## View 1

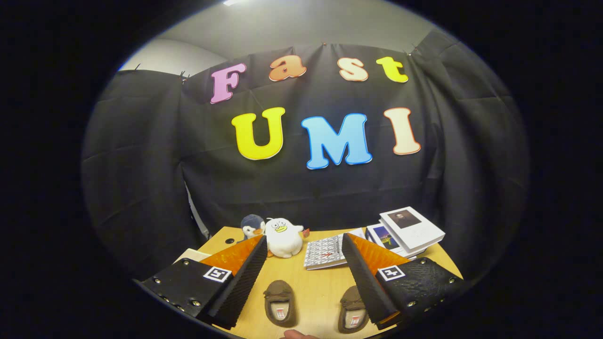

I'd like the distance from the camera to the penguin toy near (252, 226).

55.7cm

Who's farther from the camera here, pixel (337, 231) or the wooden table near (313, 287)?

pixel (337, 231)

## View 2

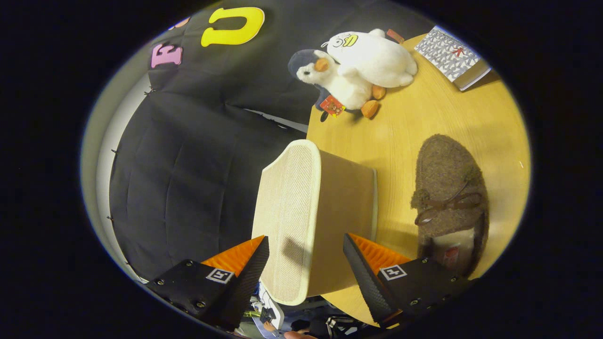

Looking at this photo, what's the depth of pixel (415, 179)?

20.2cm

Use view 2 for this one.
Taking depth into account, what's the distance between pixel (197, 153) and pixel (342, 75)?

91.3cm

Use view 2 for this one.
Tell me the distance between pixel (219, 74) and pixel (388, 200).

98.4cm

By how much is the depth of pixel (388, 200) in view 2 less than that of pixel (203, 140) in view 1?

62.4cm

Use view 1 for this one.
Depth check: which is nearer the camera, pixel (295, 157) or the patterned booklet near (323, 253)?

the patterned booklet near (323, 253)

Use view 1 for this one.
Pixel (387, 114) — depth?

70.6cm

